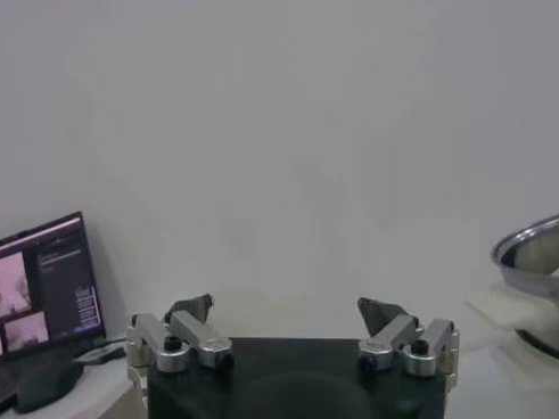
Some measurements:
estimated depth of point (286, 23) ... 26.8 inches
viewer distance to point (225, 153) ... 27.9 inches
viewer distance to point (156, 21) ... 28.6 inches
